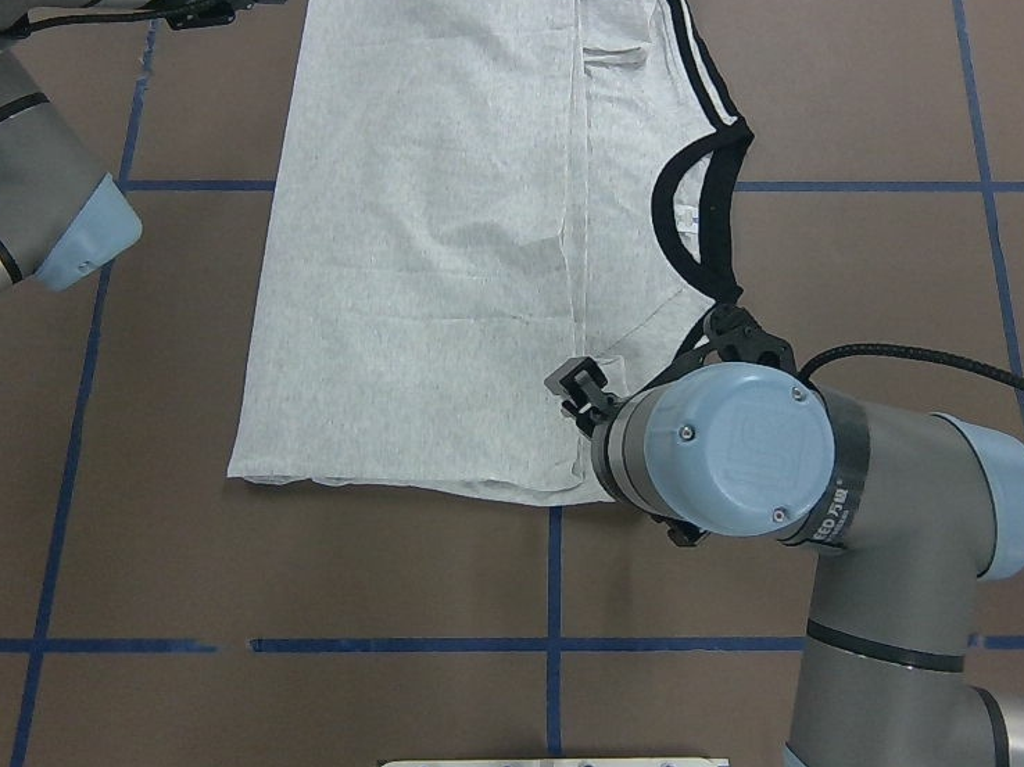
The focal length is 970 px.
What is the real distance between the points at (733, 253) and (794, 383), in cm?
44.7
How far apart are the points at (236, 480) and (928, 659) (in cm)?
56.7
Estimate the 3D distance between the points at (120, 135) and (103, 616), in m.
0.433
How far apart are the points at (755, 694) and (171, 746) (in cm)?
44.4
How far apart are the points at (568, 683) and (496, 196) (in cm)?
42.1
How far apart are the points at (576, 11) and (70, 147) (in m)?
0.499
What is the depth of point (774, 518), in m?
0.418
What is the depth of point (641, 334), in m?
0.843
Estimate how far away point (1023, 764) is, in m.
0.438
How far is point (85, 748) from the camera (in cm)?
72.8
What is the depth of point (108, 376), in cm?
82.6
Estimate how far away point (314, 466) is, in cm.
78.9
